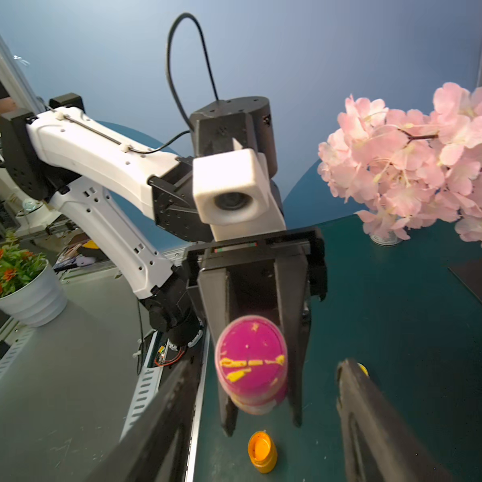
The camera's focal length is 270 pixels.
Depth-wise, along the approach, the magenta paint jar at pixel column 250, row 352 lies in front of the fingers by 1.5 centimeters.
